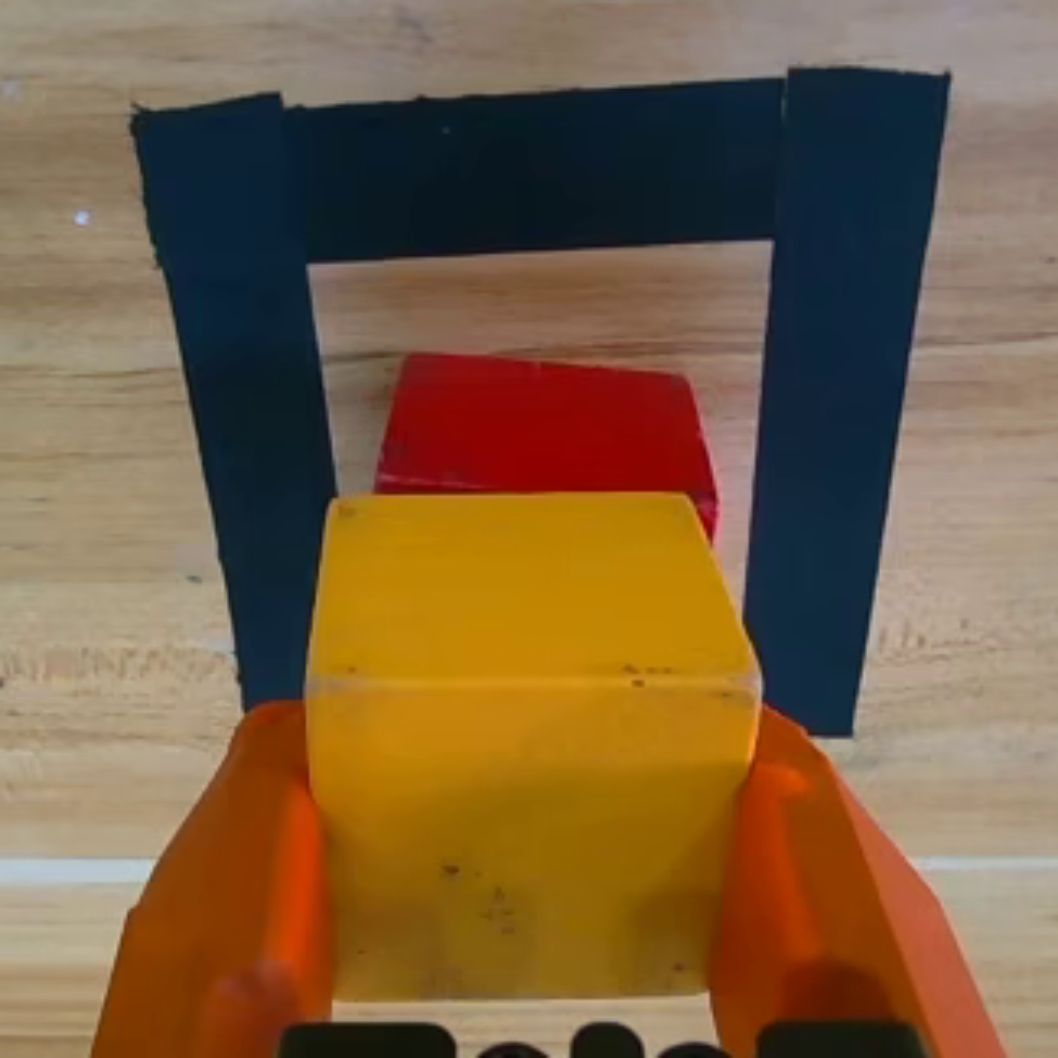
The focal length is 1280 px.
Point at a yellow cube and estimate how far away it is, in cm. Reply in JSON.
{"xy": [532, 695], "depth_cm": 11.4}
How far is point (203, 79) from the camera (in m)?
0.16
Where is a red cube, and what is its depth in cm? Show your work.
Position in the image: (480, 421)
Edge pixels: (392, 415), (708, 458)
Span in the image = √((708 − 392)² + (458 − 415)²) = 319 px
Physical span ≈ 4.1 cm
Distance from the camera = focal length × physical span ÷ span in the image = 1280 × 4.1 ÷ 319 = 16.5 cm
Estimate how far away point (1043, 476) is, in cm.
18.4
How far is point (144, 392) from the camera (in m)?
0.18
